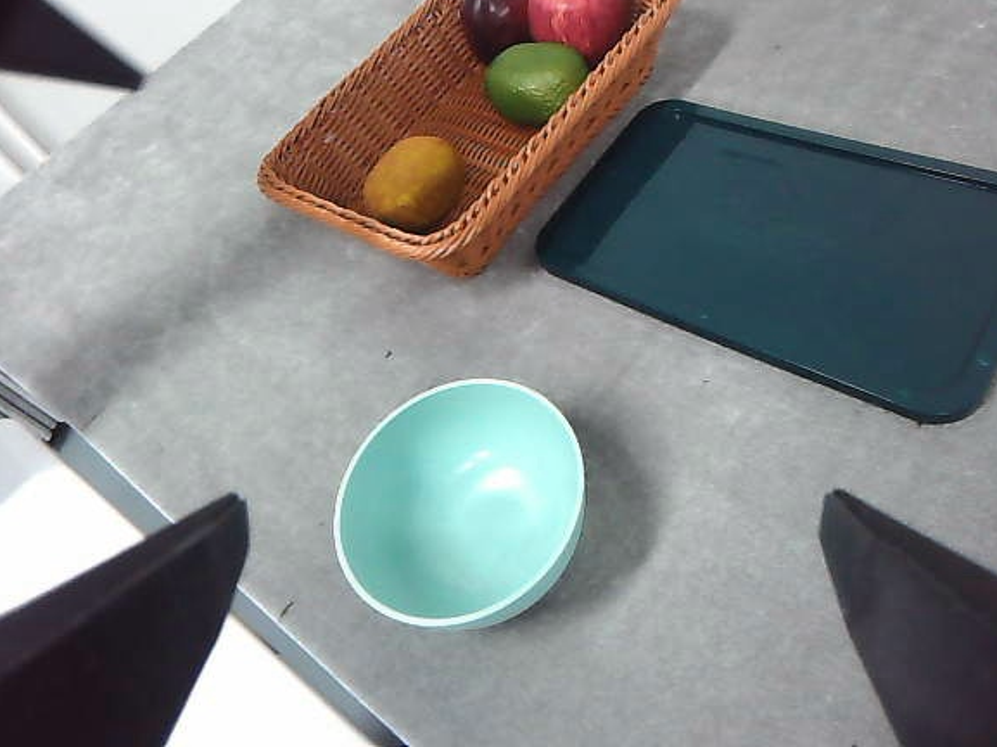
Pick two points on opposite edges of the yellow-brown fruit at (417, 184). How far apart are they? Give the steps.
True size ≈ 5.8 cm
Edge pixels: (380, 159), (453, 208)
Apparent size = √((453 - 380)² + (208 - 159)²) = 88 px
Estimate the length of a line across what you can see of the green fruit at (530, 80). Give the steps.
True size ≈ 6.3 cm
Edge pixels: (499, 112), (566, 45)
Apparent size = √((566 - 499)² + (112 - 45)²) = 95 px
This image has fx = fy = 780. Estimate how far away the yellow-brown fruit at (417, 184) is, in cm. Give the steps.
Depth = focal length × true size / apparent size = 780 × 5.8 / 88 = 51.4 cm
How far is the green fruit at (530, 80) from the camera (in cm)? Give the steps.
Depth = focal length × true size / apparent size = 780 × 6.3 / 95 = 51.7 cm
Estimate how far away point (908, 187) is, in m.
0.449
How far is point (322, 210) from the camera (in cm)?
49.0
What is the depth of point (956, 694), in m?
0.090
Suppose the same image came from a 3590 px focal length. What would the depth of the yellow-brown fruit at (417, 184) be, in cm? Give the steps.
Depth = focal length × true size / apparent size = 3590 × 5.8 / 88 = 236.6 cm
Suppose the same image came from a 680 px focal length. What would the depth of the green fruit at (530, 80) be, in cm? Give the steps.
Depth = focal length × true size / apparent size = 680 × 6.3 / 95 = 45.1 cm
